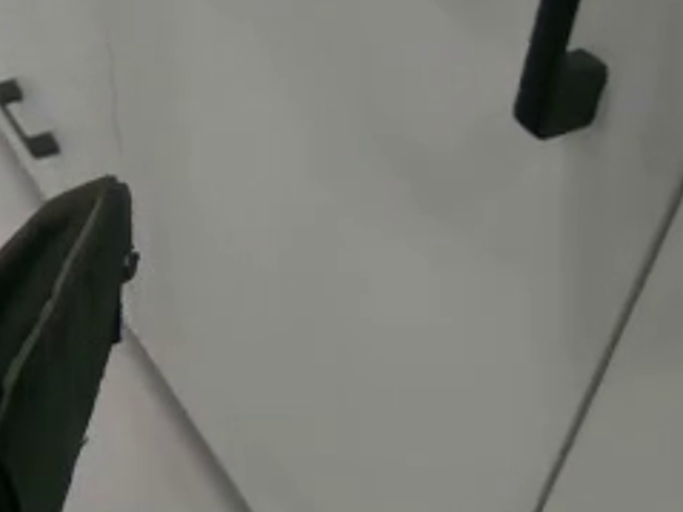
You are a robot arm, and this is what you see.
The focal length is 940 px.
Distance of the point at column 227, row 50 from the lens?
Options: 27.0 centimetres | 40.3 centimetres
40.3 centimetres
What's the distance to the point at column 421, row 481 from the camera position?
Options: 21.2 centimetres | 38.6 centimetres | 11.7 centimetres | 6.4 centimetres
38.6 centimetres
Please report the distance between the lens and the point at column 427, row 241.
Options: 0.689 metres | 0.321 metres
0.321 metres
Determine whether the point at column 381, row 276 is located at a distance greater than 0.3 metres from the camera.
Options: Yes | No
Yes
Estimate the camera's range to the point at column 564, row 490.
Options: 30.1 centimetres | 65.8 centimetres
30.1 centimetres
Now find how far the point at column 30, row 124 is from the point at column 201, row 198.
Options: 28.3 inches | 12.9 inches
12.9 inches
